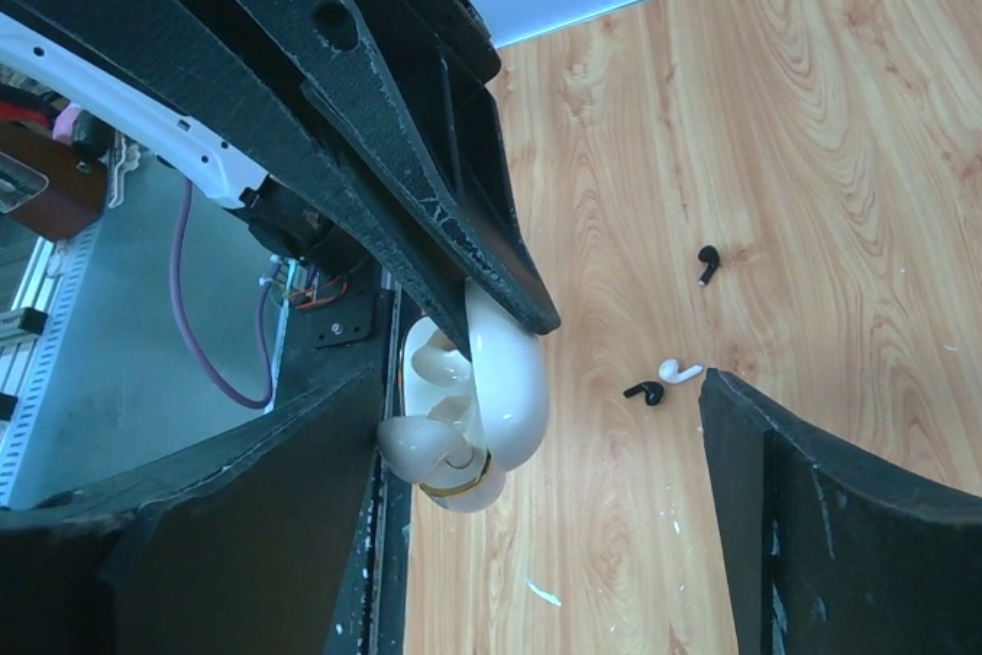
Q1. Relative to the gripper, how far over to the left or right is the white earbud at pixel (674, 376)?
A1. 92 mm to the right

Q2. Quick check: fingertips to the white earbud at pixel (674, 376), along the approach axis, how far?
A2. 180 mm

